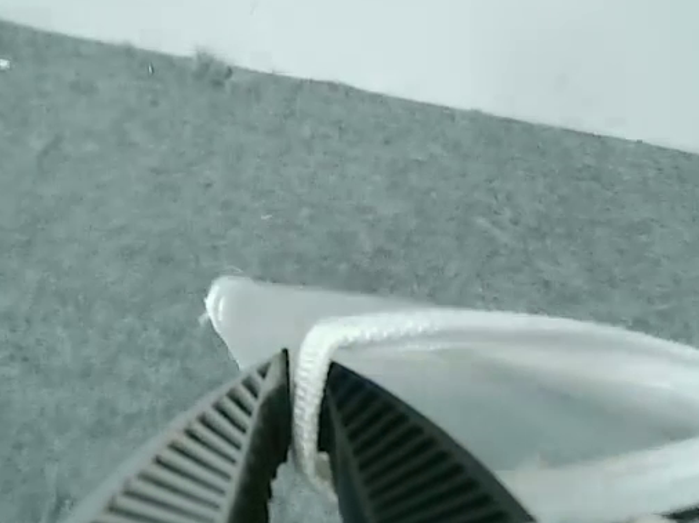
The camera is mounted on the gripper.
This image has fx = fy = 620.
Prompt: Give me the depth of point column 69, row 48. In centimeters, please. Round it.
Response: 46cm

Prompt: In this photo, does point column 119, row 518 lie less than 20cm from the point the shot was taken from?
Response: yes

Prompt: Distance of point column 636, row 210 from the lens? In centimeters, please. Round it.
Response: 39cm

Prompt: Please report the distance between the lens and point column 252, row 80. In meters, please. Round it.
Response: 0.45m

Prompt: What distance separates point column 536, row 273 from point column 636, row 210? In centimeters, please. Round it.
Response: 9cm

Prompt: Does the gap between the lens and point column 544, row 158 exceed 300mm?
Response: yes

